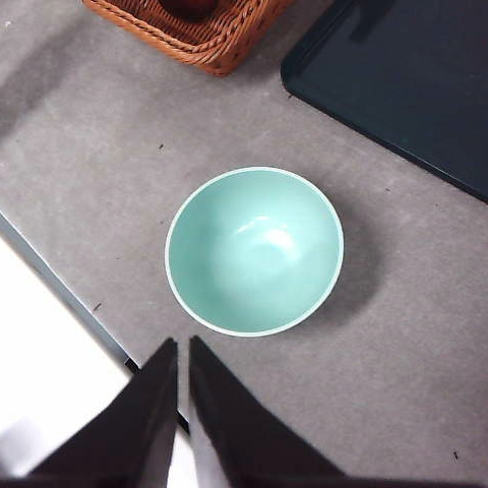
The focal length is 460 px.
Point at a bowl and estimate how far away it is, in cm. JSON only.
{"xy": [255, 243], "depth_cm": 36.4}
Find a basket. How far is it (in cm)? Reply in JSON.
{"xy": [215, 45], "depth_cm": 36.7}
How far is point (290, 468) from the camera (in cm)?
6.7
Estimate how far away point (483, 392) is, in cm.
28.2
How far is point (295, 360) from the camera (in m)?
0.326
